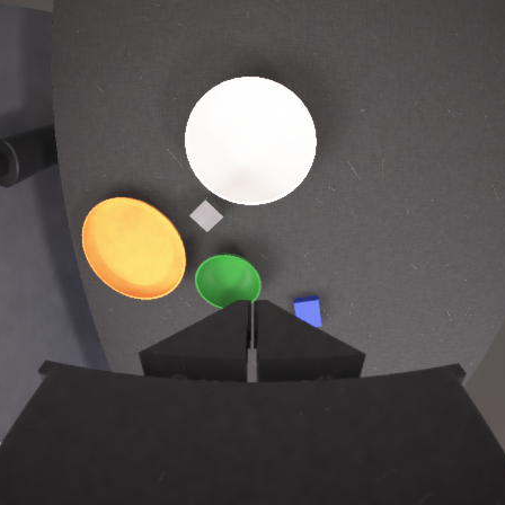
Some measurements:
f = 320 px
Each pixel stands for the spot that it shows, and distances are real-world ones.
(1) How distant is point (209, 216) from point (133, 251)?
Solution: Around 15 centimeters.
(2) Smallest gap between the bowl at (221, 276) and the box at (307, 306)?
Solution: Around 6 centimeters.
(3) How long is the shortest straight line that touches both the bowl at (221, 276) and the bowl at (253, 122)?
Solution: Around 9 centimeters.
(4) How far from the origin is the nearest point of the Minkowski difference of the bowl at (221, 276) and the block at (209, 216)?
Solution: Around 4 centimeters.
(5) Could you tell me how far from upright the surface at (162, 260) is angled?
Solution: Around 90°.
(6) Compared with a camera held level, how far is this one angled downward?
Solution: Around 60°.
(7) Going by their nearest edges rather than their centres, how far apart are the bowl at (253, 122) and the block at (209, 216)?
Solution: Around 3 centimeters.
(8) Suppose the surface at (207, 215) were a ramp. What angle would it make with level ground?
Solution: Around 0°.
